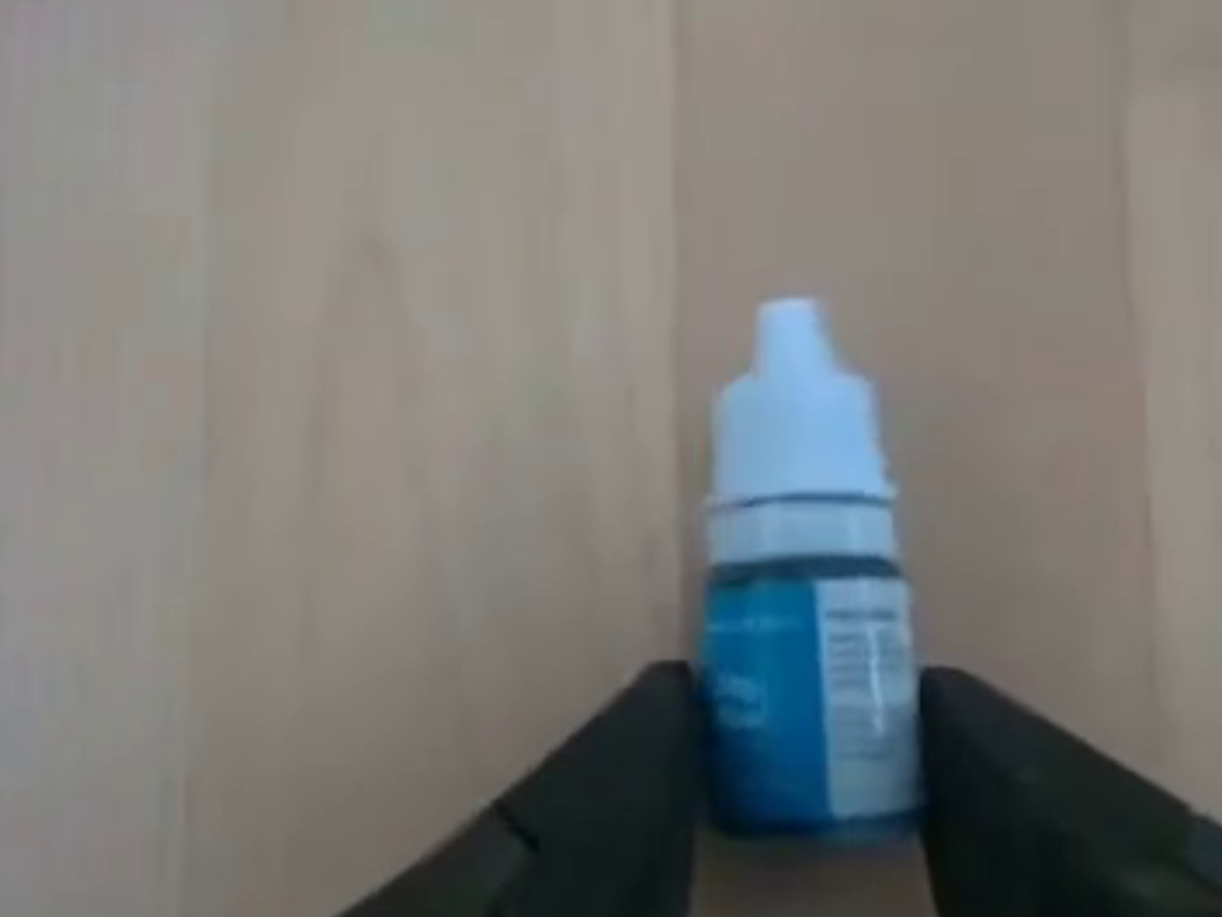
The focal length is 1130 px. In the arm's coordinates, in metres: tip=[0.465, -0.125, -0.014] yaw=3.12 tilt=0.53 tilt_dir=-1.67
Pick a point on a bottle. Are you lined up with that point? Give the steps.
Bottle: at (810, 630)
Where the gripper would land: (806, 755)
Offset right in the image ≈ -0.002 m
Offset up in the image ≈ 0.009 m
Image right, in the arm's axes = (cos(yaw), sin(yaw)) = (cos(3.12), sin(3.12)) = (-1.000, 0.022)
Image up, in the arm's axes = (-sin(yaw), cos(yaw)) = (-0.022, -1.000)
Move = offset right · image right + offset up · image up = -0.002 · (-1.000, 0.022) + 0.009 · (-0.022, -1.000) = (0.002, -0.009) m
Goal = tip + move = (0.465, -0.125) + (0.002, -0.009) = (0.467, -0.134) m
Distance to move = √(0.002² + (-0.009)²) = 0.009 m
Lined up (within 0.02 m)? 0.009 < 0.02, so yes
